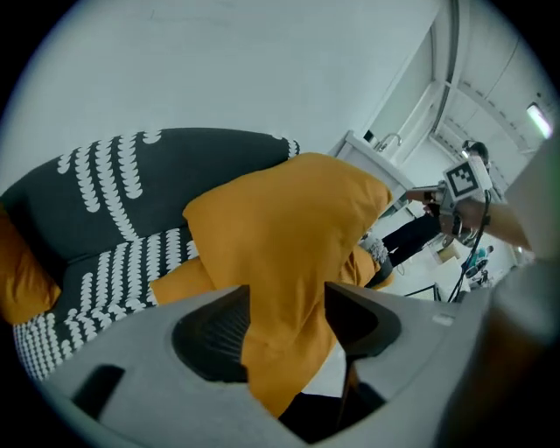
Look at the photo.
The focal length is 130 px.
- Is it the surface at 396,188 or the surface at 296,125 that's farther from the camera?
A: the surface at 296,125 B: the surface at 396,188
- B
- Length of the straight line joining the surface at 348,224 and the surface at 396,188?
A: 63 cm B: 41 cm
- A
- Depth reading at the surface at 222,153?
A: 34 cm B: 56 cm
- A
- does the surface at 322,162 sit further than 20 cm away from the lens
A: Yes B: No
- A
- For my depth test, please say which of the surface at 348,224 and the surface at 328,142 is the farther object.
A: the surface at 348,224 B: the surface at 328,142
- B
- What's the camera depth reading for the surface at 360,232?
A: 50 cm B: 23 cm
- B
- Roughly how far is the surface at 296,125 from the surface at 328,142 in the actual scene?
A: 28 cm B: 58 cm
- A
